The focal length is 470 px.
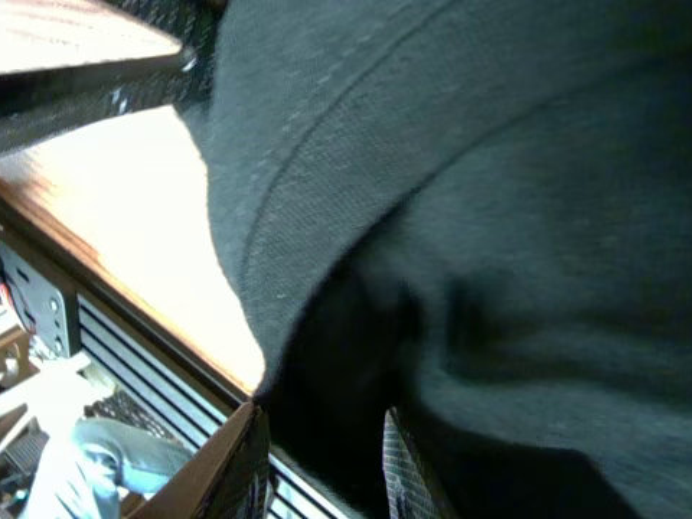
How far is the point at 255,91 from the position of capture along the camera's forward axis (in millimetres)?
94

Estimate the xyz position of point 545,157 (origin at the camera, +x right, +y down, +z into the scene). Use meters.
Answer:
(0.035, -0.018, 0.084)

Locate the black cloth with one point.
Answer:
[518,218]

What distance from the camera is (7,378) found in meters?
1.514

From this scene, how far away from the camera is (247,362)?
0.256 meters

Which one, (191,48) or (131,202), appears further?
(131,202)

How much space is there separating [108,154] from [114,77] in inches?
7.13

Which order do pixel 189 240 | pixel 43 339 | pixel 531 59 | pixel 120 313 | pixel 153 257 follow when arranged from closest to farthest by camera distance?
pixel 531 59 → pixel 189 240 → pixel 153 257 → pixel 120 313 → pixel 43 339

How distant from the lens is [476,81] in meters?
0.081

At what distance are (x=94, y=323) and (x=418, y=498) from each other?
0.291 meters

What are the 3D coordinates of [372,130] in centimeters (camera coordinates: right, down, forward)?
(0.5, -2.4, 8.8)

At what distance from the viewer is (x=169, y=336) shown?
0.286 metres

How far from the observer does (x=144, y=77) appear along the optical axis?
94 millimetres

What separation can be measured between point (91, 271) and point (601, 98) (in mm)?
317

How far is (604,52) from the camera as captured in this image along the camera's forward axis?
7.6 centimetres

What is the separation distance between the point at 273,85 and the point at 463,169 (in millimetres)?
40

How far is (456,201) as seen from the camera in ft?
0.304

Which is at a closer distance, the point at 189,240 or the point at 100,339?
the point at 189,240
